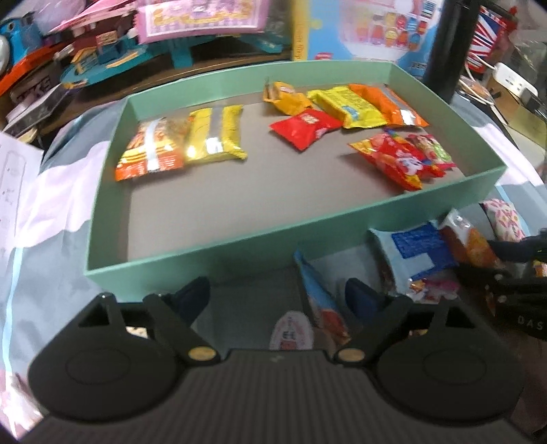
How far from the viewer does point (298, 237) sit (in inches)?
5.91

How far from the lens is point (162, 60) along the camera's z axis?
1.331 ft

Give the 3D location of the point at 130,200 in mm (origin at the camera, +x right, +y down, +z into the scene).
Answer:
(-143, -18, 221)

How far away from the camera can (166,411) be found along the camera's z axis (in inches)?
1.46

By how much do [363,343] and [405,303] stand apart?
3.4 cm

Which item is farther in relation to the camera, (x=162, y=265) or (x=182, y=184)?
(x=182, y=184)

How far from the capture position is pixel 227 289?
6.84 inches

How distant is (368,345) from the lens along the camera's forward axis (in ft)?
0.208

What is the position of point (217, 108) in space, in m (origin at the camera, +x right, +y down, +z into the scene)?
(-0.067, -0.129, 0.269)

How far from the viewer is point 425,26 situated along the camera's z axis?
1.071 feet

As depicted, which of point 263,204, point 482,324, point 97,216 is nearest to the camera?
point 482,324

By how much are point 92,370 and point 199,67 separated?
0.468m

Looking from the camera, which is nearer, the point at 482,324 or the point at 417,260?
the point at 482,324

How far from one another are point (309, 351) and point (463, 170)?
0.296 m

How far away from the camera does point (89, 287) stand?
16.8 centimetres

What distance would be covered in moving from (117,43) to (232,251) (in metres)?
0.504

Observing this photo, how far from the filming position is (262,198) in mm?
220
